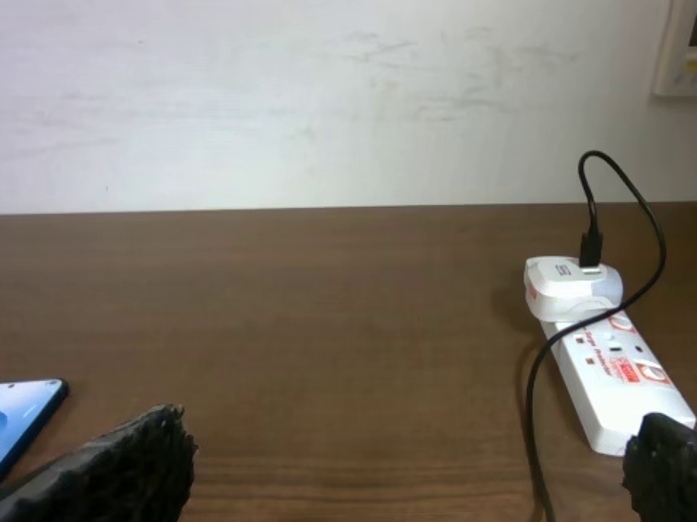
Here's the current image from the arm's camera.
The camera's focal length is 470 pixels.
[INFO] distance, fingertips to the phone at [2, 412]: 35.0cm
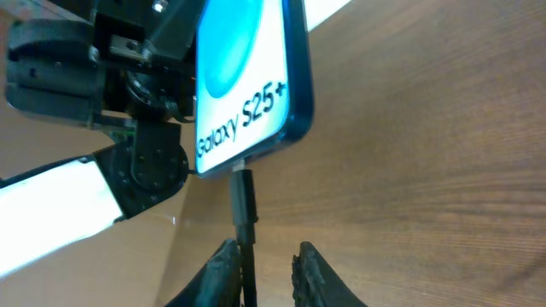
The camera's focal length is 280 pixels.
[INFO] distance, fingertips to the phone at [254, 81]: 5.8cm
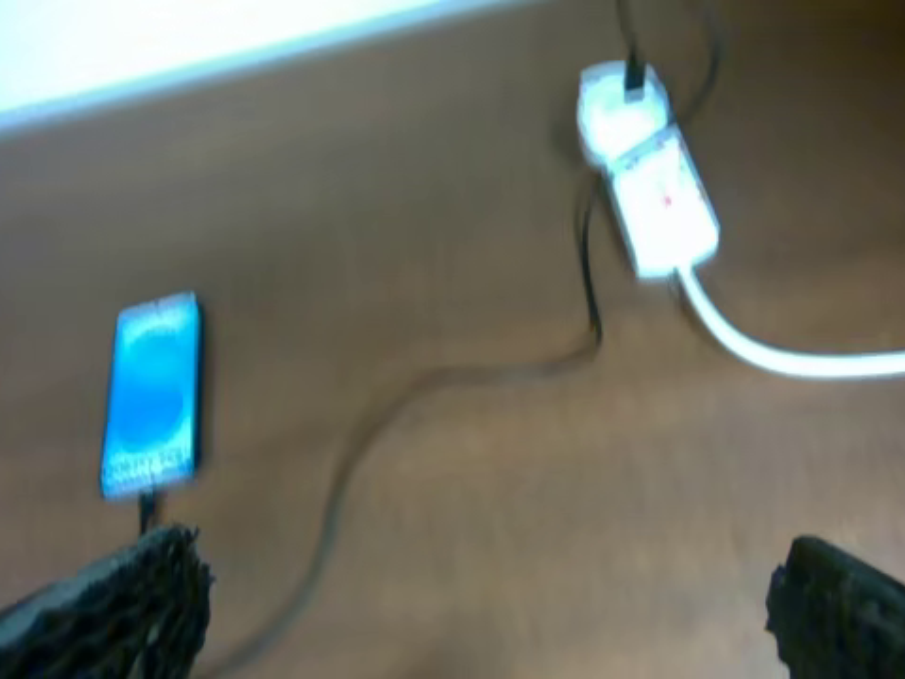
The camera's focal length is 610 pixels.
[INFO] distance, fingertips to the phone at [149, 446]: 44.6cm
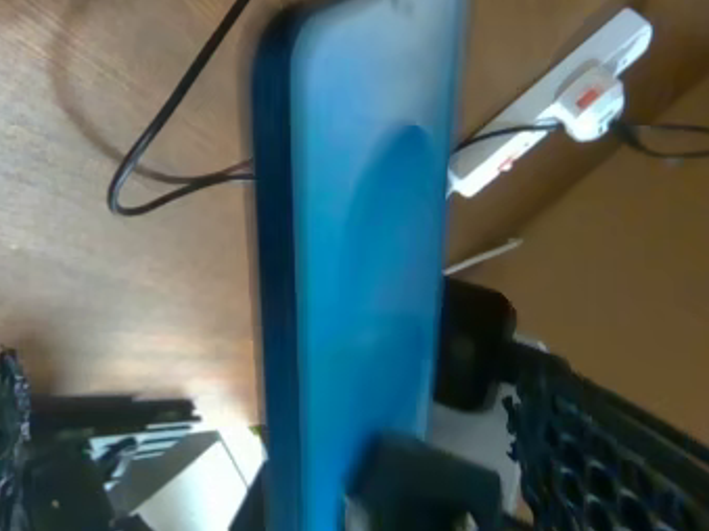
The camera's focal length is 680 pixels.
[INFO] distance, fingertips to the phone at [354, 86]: 4.8cm
